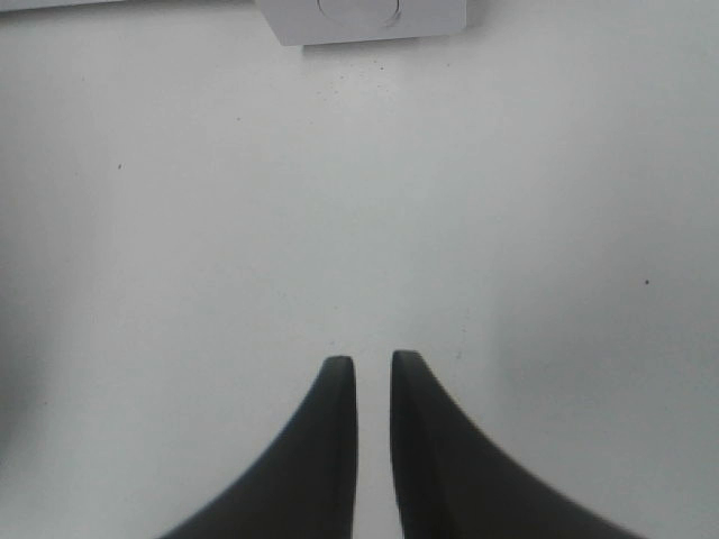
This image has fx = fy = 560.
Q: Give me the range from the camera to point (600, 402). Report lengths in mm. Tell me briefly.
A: Around 238mm.
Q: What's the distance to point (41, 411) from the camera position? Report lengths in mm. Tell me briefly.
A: It's 277mm away.
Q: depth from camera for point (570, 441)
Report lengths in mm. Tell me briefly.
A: 236mm or so.
